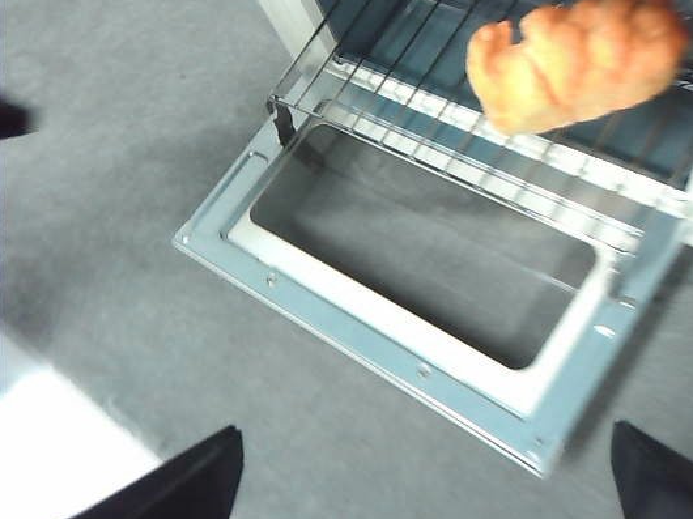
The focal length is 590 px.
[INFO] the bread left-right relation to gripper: right
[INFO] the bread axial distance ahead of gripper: 22.1 cm
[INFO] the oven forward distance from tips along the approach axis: 27.9 cm
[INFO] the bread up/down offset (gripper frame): 7.9 cm up
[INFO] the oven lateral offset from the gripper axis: 3.8 cm to the right
